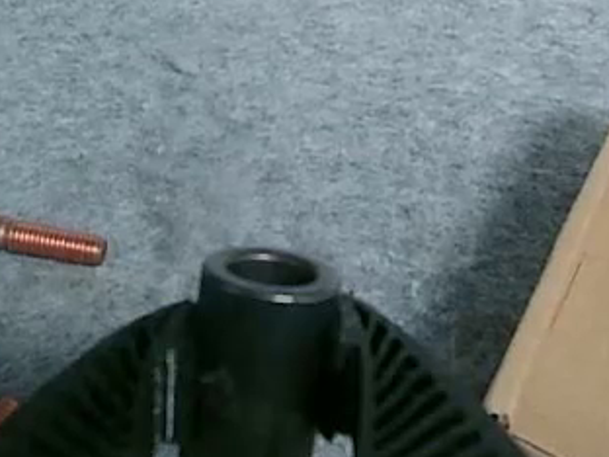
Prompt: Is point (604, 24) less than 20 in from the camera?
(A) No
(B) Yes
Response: (B)

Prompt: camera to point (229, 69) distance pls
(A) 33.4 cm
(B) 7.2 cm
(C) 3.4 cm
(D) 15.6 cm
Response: (A)

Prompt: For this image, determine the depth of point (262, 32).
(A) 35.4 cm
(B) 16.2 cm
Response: (A)

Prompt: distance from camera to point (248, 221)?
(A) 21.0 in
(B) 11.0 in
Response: (B)

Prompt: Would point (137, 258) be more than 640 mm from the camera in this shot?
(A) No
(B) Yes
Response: (A)

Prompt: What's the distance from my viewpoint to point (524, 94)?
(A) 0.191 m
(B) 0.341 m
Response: (B)

